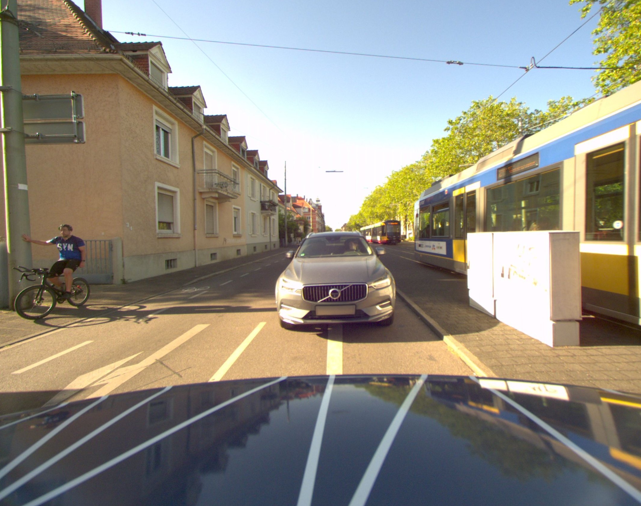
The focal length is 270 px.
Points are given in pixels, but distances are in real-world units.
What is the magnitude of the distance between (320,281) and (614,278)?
152 inches

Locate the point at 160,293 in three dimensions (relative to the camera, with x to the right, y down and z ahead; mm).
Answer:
(-5101, 1285, 9022)

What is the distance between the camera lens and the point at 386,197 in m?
64.9

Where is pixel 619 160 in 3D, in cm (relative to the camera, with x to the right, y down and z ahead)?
(385, -119, 326)

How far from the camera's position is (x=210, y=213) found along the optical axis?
16.6m

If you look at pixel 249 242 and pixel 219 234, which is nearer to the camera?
pixel 219 234

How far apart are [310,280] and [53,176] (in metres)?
10.8

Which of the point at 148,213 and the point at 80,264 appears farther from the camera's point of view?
the point at 148,213

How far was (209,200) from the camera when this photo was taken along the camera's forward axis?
50.6 feet

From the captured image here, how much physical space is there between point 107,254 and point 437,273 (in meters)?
11.8

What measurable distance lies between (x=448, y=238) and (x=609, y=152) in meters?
5.28

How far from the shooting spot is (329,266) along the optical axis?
5080mm

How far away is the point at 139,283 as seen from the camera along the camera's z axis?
34.0 ft

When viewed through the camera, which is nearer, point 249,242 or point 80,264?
point 80,264

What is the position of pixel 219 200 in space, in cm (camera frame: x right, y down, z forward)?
(-620, -328, 1701)

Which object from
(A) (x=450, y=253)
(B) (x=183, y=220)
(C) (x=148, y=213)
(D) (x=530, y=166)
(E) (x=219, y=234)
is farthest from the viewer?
(E) (x=219, y=234)

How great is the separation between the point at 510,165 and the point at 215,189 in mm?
13189

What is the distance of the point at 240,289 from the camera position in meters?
9.37

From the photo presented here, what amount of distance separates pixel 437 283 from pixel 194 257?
11.6 meters

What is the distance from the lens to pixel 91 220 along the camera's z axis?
31.3 ft

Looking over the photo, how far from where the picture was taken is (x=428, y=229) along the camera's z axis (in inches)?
407

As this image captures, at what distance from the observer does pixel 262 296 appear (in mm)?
8077

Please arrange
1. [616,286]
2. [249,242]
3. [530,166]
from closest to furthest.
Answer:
[616,286] → [530,166] → [249,242]
